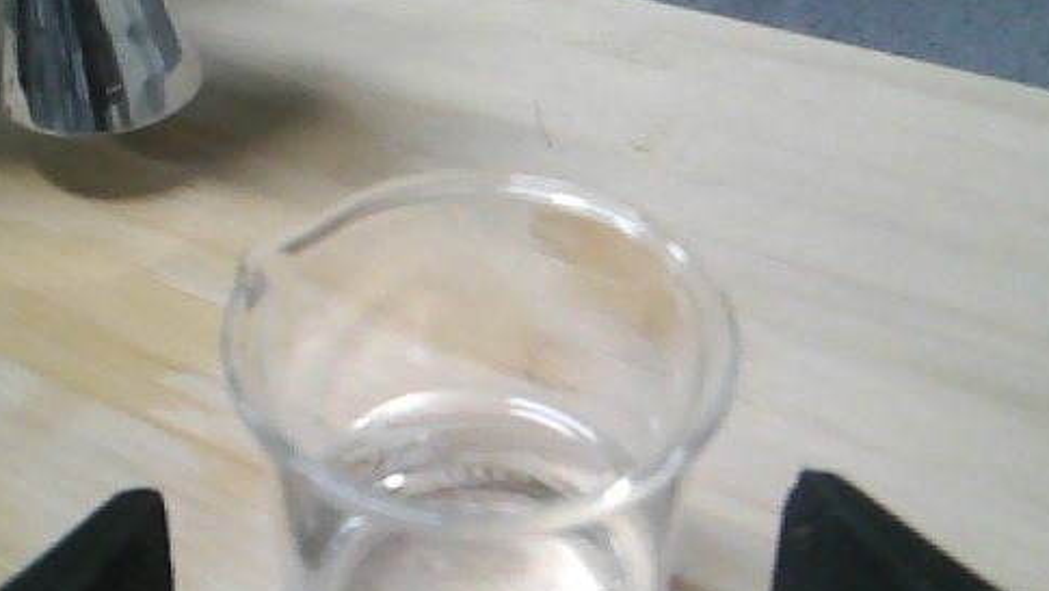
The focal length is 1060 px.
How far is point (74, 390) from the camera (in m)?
0.175
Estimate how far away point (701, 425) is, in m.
0.170
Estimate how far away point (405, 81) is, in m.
0.259
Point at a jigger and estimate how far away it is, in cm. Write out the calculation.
Location: (98, 61)
Edges: (1, 50), (163, 2)
Apparent span = √((163 − 1)² + (50 − 2)²) = 169 px
Physical span ≈ 3.2 cm
Depth = focal length × physical span ÷ apparent span = 1060 × 3.2 ÷ 169 = 20.1 cm
